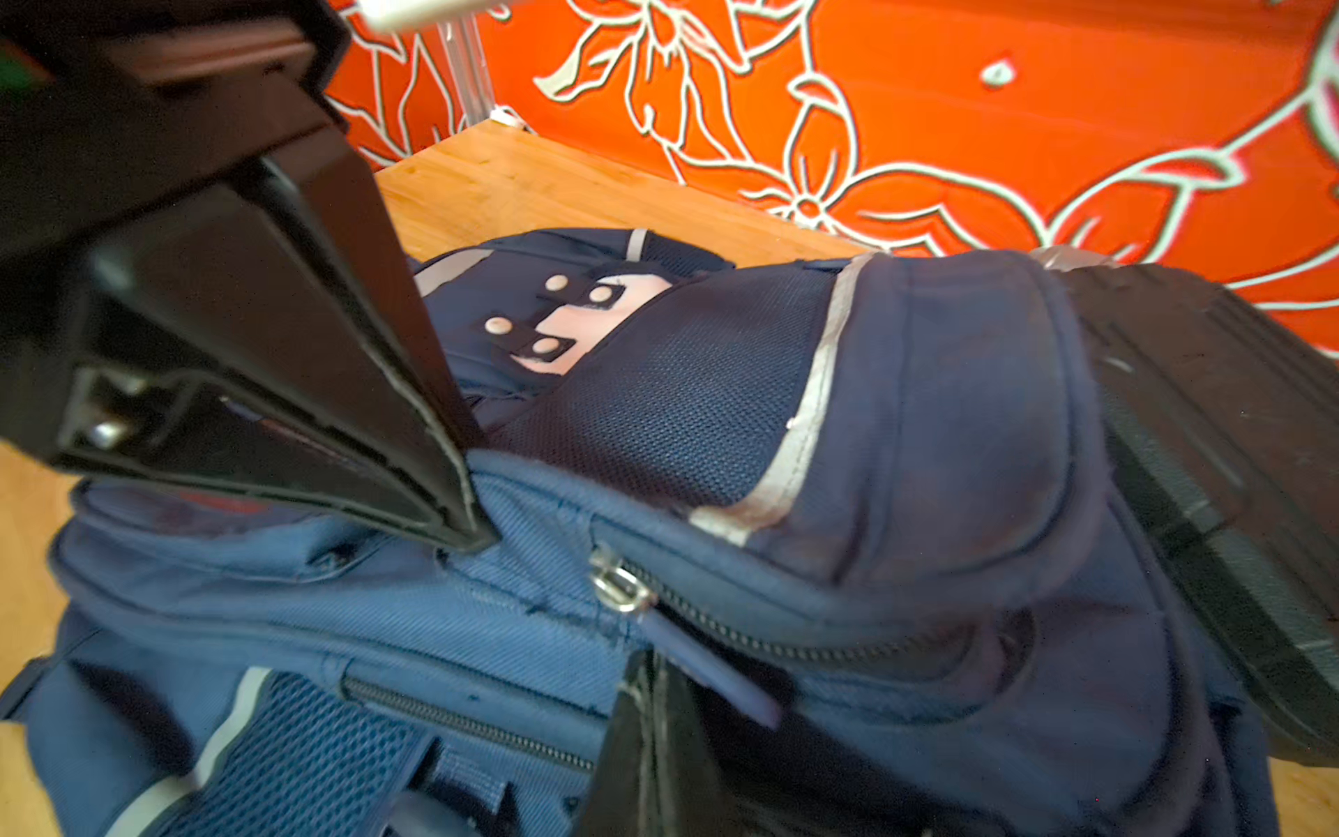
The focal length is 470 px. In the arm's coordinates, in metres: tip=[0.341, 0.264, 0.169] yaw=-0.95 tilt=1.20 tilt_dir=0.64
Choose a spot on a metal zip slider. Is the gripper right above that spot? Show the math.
Metal zip slider: pixel (621, 584)
Where the gripper would land: (648, 671)
Gap right in the picture ≈ -0.003 m
Gap up in the picture ≈ 0.006 m
Picture right, in the arm's axes = (cos(yaw), sin(yaw)) = (cos(-0.95), sin(-0.95)) = (0.582, -0.813)
Picture up, in the arm's axes = (-sin(yaw), cos(yaw)) = (0.813, 0.582)
Move = gap right × picture right + gap up × picture up = -0.003 × (0.582, -0.813) + 0.006 × (0.813, 0.582) = (0.003, 0.006) m
Target = tip + move = (0.341, 0.264) + (0.003, 0.006) = (0.344, 0.270) m
Length of the move = √(0.003² + 0.006²) = 0.007 m
Lined up (within 0.02 m)? 0.007 < 0.02, so yes
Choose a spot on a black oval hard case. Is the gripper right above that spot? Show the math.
Black oval hard case: pixel (1197, 449)
Where the gripper would land: (648, 671)
Gap right in the picture ≈ 0.254 m
Gap up in the picture ≈ 0.105 m
Picture right, in the arm's axes = (cos(yaw), sin(yaw)) = (cos(-0.95), sin(-0.95)) = (0.582, -0.813)
Picture up, in the arm's axes = (-sin(yaw), cos(yaw)) = (0.813, 0.582)
Move = gap right × picture right + gap up × picture up = 0.254 × (0.582, -0.813) + 0.105 × (0.813, 0.582) = (0.233, -0.145) m
Target = tip + move = (0.341, 0.264) + (0.233, -0.145) = (0.574, 0.119) m
Length of the move = √(0.233² + (-0.145)²) = 0.274 m
Lined up (within 0.02 m)? 0.274 ≥ 0.02, so no
